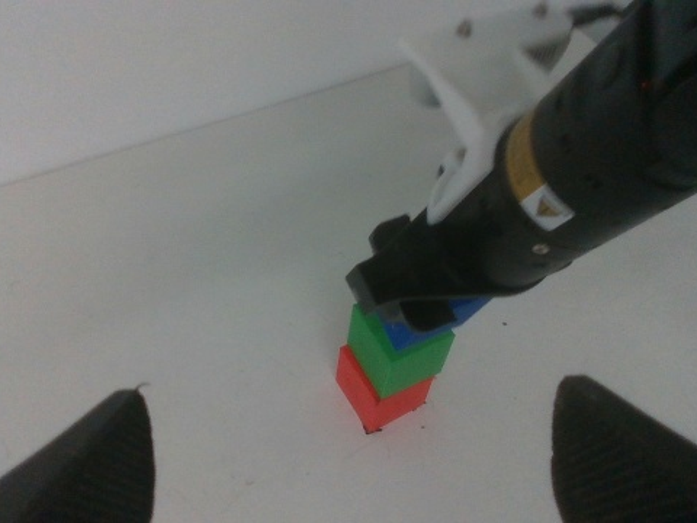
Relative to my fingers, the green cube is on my right.
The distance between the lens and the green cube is 422 mm.
